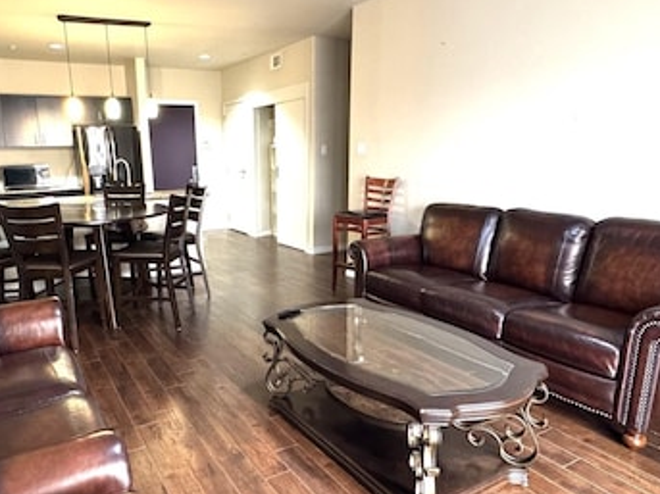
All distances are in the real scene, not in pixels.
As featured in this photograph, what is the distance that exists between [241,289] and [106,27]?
3.15m

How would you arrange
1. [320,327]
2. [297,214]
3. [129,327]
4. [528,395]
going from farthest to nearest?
[297,214] → [129,327] → [320,327] → [528,395]

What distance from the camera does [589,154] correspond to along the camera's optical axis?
334 centimetres

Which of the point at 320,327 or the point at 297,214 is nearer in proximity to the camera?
the point at 320,327

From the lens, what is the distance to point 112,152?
6.64 meters

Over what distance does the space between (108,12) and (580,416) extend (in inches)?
193

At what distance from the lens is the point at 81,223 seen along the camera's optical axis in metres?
3.38

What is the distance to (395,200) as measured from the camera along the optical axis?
480cm

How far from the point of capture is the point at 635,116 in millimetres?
3116

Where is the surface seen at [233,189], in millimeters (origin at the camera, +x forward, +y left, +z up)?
(7994, 1613, 923)

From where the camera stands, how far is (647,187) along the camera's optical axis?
3102 mm

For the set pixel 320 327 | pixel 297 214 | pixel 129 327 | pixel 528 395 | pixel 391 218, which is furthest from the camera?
pixel 297 214

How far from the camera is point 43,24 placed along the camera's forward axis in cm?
484

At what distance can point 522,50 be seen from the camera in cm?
364

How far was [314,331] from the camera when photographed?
248 cm

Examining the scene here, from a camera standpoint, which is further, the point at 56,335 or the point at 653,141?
the point at 653,141

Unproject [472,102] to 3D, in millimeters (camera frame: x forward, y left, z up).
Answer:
(4026, -1045, 1088)

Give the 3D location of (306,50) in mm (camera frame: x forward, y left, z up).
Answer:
(6006, 323, 2301)

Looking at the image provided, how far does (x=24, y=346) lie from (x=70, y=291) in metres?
1.28

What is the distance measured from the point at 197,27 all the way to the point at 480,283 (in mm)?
3990

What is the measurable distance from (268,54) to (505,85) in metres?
3.85

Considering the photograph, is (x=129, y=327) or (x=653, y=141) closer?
(x=653, y=141)

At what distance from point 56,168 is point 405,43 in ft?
17.1
